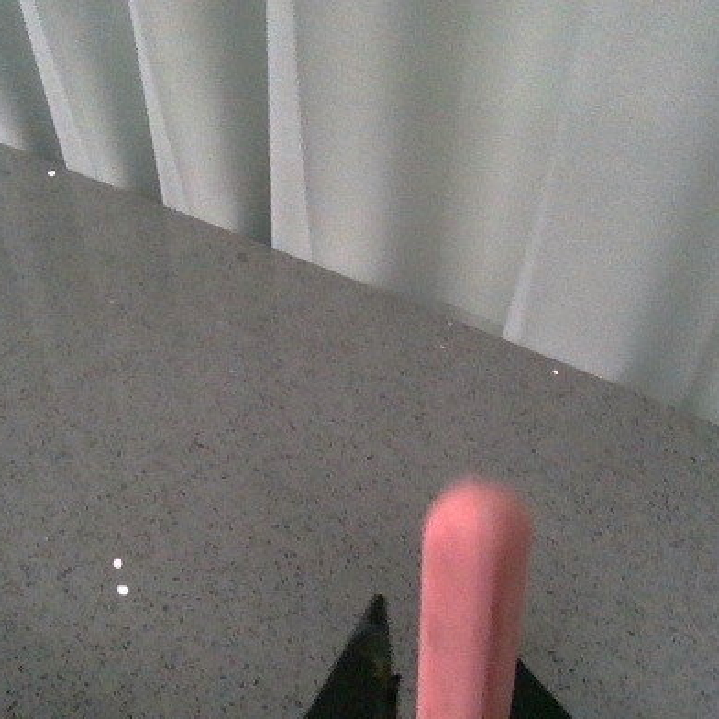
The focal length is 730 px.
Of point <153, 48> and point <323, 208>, point <323, 208> is lower.
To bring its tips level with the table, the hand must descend 19.6 centimetres.
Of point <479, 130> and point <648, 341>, point <648, 341> is lower.
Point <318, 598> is 0.0 centimetres above the table.
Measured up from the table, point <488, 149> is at 10.1 centimetres.
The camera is 28.1 centimetres above the table.
